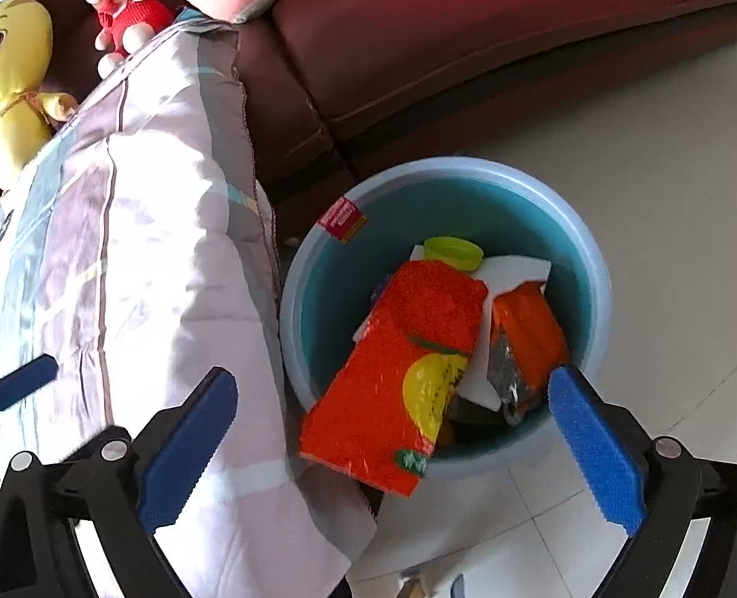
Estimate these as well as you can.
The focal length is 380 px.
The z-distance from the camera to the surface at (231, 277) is 24.2 centimeters.
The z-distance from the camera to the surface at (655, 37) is 47.5 centimeters.
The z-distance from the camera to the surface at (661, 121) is 66.0 centimeters.
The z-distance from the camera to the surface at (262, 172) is 48.6 centimeters.
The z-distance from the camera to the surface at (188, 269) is 23.6 centimeters.
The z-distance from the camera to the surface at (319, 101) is 44.8 centimeters.
